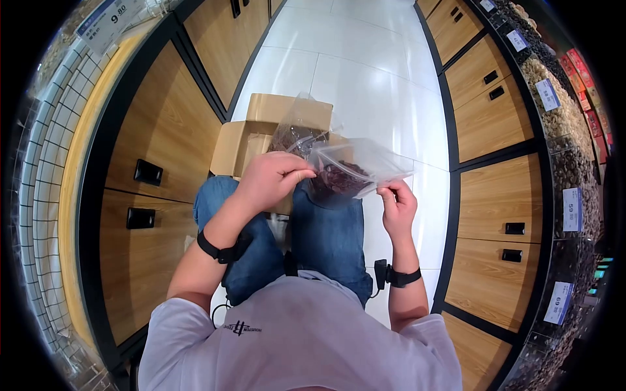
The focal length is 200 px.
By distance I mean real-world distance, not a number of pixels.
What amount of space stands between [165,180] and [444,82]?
1678mm

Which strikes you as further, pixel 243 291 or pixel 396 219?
pixel 243 291

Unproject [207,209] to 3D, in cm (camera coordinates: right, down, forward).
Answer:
(-24.8, 1.6, 42.3)

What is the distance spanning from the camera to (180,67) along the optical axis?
1.152ft

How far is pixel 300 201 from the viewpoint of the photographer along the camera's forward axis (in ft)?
1.674

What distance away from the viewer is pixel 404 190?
1.095ft

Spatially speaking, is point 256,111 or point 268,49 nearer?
point 256,111

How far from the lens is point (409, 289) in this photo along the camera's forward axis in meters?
0.371

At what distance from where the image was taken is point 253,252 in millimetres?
470

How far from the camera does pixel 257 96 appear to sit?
2.409 ft

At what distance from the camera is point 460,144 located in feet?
2.927

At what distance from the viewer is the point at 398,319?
0.366 meters

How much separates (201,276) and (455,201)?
3.958ft

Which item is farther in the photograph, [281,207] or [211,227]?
[281,207]

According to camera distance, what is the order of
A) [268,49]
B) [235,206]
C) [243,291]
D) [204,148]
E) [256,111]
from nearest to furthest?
[235,206], [243,291], [204,148], [256,111], [268,49]

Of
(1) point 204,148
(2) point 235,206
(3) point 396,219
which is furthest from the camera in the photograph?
(1) point 204,148

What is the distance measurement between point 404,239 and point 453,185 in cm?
91.5

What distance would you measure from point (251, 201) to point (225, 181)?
0.654 feet

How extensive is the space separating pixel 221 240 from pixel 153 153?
32.1 cm

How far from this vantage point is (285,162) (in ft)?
0.953

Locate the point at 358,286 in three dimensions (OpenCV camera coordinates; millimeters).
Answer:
(124, 230, 511)

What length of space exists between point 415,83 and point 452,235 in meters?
1.004

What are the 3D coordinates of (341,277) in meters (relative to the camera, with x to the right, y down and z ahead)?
(0.074, 0.192, 0.493)
